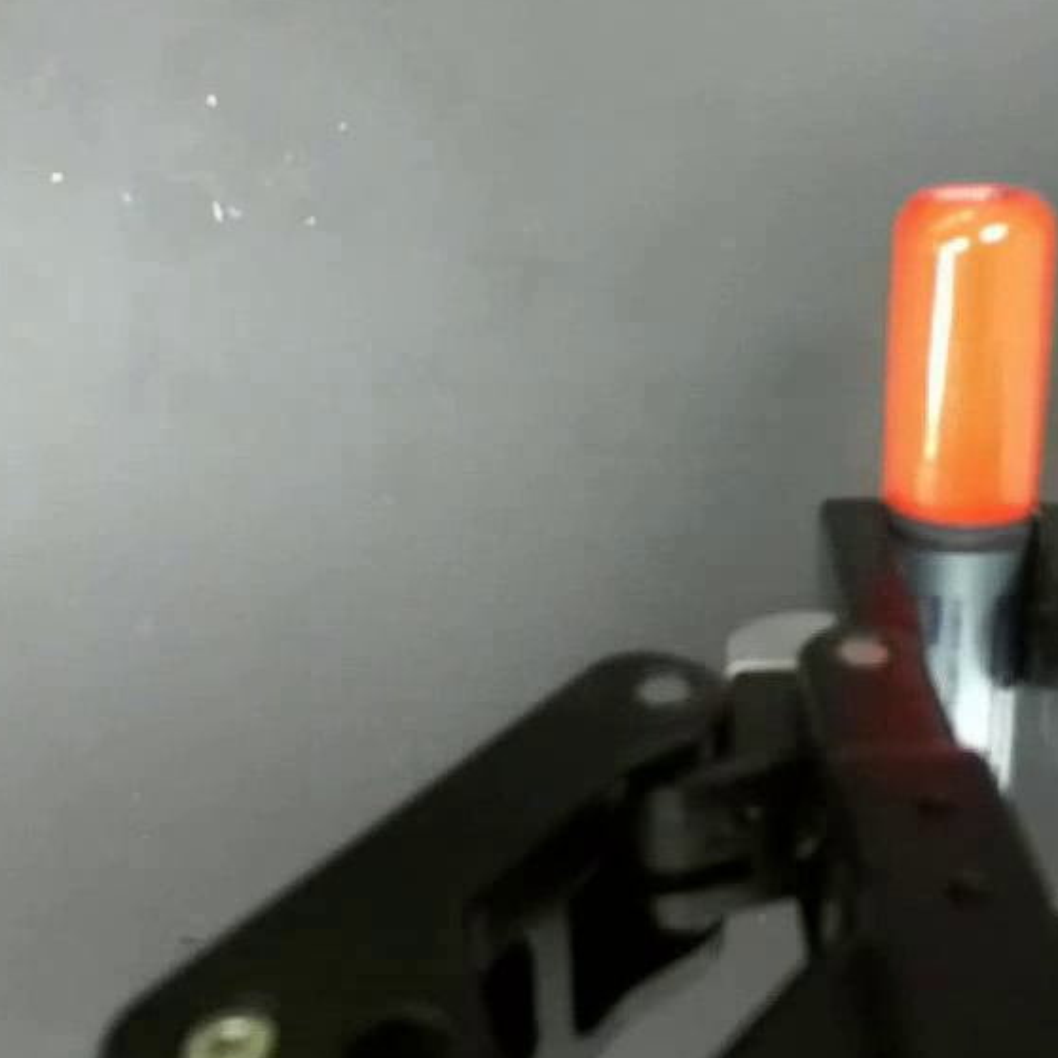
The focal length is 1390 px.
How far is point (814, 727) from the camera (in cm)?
11.7
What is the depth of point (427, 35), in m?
0.228
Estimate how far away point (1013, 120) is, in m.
0.233
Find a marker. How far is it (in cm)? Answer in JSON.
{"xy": [979, 232], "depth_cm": 15.2}
